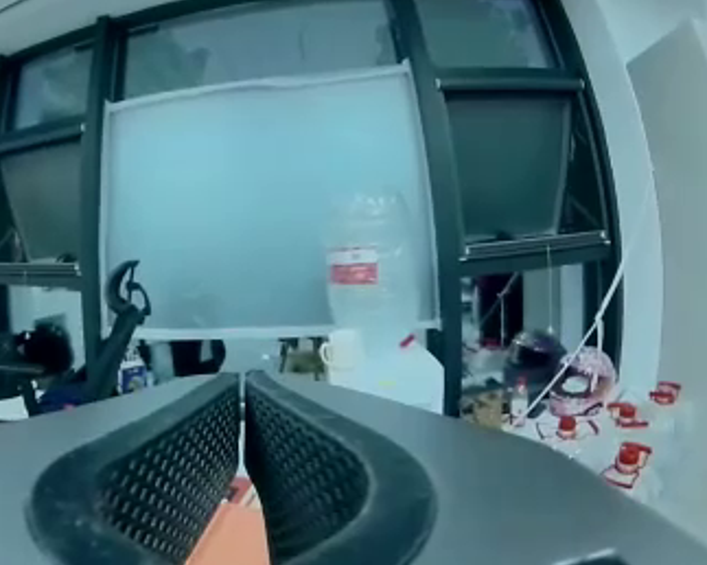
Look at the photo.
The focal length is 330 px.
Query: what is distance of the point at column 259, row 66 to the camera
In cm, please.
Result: 137.9 cm.
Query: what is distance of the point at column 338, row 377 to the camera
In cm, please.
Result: 89.1 cm.
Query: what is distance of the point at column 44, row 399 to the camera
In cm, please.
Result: 112.6 cm.
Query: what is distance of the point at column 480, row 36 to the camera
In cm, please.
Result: 146.9 cm.
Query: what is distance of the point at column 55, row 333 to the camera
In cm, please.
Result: 139.9 cm.
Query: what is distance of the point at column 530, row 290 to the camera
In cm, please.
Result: 195.3 cm.
